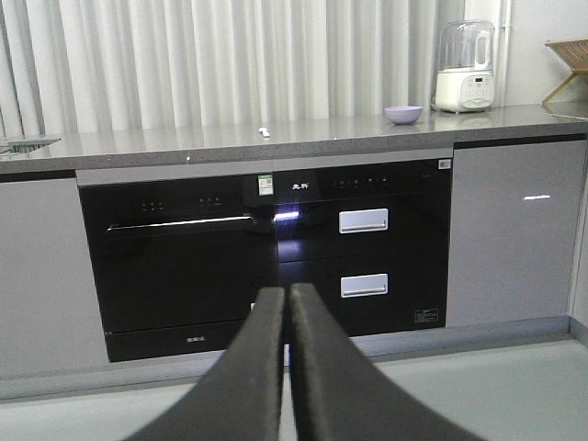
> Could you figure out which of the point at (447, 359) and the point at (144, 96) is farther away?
The point at (144, 96).
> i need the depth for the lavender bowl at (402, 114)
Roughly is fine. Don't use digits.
One hundred fifty-eight centimetres.
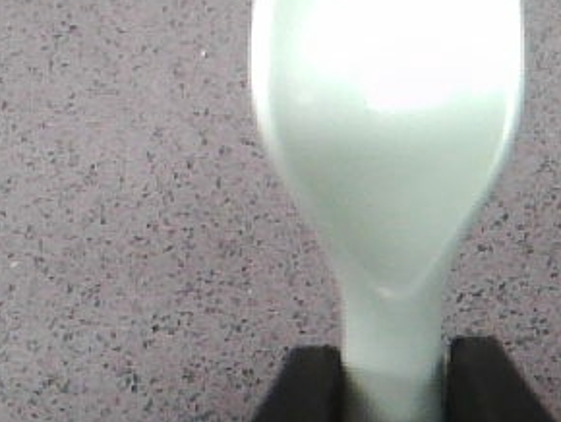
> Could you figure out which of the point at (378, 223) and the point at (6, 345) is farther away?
The point at (6, 345).
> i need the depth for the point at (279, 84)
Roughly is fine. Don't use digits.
Eleven centimetres.
